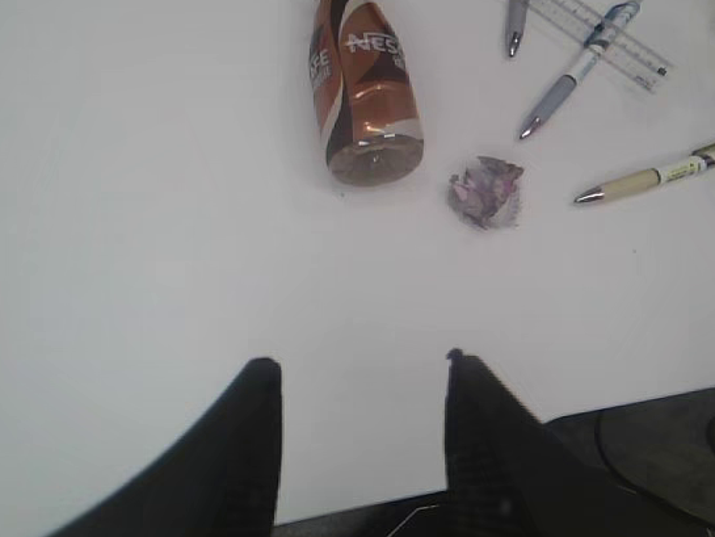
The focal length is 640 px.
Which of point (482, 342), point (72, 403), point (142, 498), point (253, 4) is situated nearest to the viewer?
point (142, 498)

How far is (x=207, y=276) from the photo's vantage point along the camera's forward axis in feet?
1.198

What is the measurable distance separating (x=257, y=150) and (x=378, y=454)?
0.189m

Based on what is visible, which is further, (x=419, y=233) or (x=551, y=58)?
(x=551, y=58)

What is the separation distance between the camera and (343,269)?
373 mm

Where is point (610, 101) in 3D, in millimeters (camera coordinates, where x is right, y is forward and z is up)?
(166, 422, 110)

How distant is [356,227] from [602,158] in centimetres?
16.6

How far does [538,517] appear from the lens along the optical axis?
0.072 m

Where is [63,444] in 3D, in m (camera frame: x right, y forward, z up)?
(-0.149, 0.335, -0.089)

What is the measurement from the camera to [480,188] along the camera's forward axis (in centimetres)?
37.6

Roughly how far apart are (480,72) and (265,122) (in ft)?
0.477

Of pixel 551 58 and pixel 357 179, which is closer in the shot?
pixel 357 179

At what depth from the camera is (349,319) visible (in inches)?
14.38

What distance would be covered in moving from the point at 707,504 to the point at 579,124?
84.6 centimetres

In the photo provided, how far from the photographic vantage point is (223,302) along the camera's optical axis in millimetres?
362

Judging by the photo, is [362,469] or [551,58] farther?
[551,58]

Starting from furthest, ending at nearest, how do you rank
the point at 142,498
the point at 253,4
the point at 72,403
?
1. the point at 253,4
2. the point at 72,403
3. the point at 142,498

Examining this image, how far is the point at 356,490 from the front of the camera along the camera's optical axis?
341mm

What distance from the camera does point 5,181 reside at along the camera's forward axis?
37.1 centimetres

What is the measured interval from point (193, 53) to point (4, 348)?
0.206 metres

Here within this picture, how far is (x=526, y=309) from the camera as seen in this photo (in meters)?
0.376

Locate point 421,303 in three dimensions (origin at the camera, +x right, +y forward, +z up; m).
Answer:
(0.037, 0.372, -0.020)

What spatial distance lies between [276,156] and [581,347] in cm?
21.1
